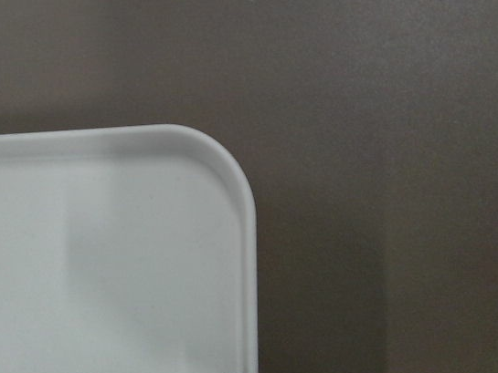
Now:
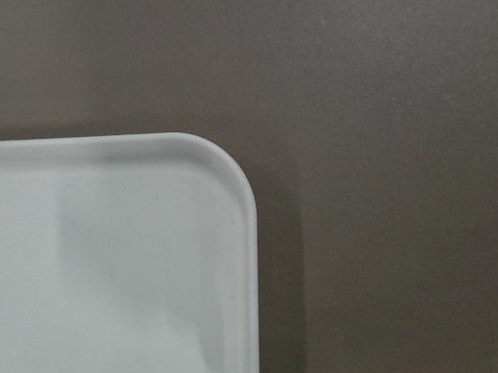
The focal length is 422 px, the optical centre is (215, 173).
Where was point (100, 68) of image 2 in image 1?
[162, 72]
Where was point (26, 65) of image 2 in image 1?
[89, 65]
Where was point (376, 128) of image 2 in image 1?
[441, 147]
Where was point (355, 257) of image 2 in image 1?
[413, 275]
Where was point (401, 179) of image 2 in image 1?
[464, 199]
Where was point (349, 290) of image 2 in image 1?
[404, 308]
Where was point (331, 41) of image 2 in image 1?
[398, 58]
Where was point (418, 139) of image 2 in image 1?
[484, 160]
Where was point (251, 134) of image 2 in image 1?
[312, 146]
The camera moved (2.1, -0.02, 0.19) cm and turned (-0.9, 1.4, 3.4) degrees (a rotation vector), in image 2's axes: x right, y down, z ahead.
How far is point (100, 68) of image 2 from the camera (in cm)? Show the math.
In image 1: (162, 72)
Lens distortion: small
With the camera's turn undone = (162, 72) rotated by (0.9, -1.4, -3.4) degrees = (145, 68)
Disparity in x = 145 - 100 = 45 px
Pixels from centre = 145 - 215 = -70 px
Depth = (focal length * move right - pixels from centre * move ahead) / disparity = (422 * 2.1 - (-70) * 0.19) / 45 = (886.2 - (-13.3)) / 45 = 899.5 / 45 = 20.0 cm
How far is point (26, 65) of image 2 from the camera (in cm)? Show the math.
In image 1: (89, 65)
Lens distortion: small
With the camera's turn undone = (89, 65) rotated by (0.9, -1.4, -3.4) degrees = (71, 65)
Disparity in x = 71 - 26 = 45 px
Pixels from centre = 71 - 215 = -144 px
Depth = (focal length * move right - pixels from centre * move ahead) / disparity = (422 * 2.1 - (-144) * 0.19) / 45 = (886.2 - (-27.36)) / 45 = 913.56 / 45 = 20.3 cm
